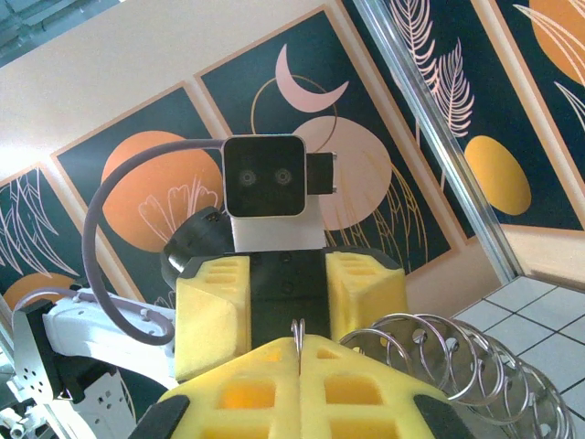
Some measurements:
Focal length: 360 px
### dist the point at (x=543, y=226) to the point at (x=413, y=385)?
Options: 163.5 centimetres | 34.6 centimetres | 15.9 centimetres | 75.2 centimetres
75.2 centimetres

### I'd like to know the distance between the point at (x=16, y=62) and the point at (x=390, y=88).
Options: 155.7 centimetres | 79.2 centimetres | 40.3 centimetres
79.2 centimetres

### closer one? the point at (x=516, y=287) / the point at (x=413, y=385)
Options: the point at (x=413, y=385) | the point at (x=516, y=287)
the point at (x=413, y=385)

### Quick one: depth of the point at (x=525, y=51)?
Options: 144.7 centimetres | 51.3 centimetres | 102.4 centimetres | 72.4 centimetres
51.3 centimetres

